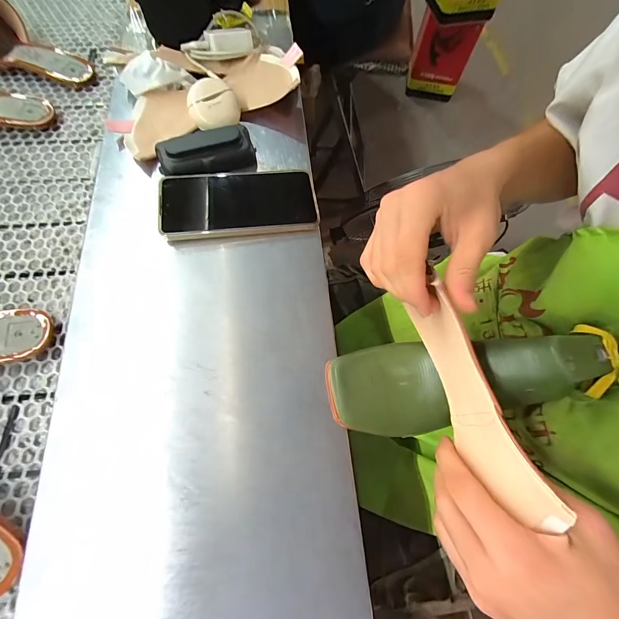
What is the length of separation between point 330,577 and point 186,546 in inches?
4.28

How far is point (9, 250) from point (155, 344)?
21.6 centimetres

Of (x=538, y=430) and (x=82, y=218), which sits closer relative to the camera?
(x=538, y=430)

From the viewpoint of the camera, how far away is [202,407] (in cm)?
25.8

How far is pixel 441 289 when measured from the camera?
0.209 m

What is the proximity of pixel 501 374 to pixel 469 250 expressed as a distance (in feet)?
0.342

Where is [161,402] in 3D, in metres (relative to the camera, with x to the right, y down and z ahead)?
(-0.126, 0.080, 0.259)

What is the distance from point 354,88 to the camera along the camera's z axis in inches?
49.66

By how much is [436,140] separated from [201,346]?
204.1 centimetres

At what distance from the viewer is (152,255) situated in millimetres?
308

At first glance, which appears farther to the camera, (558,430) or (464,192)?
(558,430)

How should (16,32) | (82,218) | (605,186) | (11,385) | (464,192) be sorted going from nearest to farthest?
(464,192) < (605,186) < (11,385) < (82,218) < (16,32)

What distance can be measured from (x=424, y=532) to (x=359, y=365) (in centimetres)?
25.5

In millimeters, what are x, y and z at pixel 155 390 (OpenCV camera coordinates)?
(-134, 71, 263)

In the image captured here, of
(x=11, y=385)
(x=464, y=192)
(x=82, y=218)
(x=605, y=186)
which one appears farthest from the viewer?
(x=82, y=218)

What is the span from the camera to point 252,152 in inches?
13.74

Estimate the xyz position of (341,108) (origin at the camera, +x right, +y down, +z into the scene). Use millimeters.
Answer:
(93, -591, 890)

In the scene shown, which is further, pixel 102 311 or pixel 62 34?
pixel 62 34

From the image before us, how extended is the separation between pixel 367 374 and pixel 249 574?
0.172m

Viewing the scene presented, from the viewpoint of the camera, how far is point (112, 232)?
313 mm

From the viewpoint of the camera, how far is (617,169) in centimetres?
22.2

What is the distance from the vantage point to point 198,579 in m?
0.218

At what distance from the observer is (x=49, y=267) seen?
32.4cm
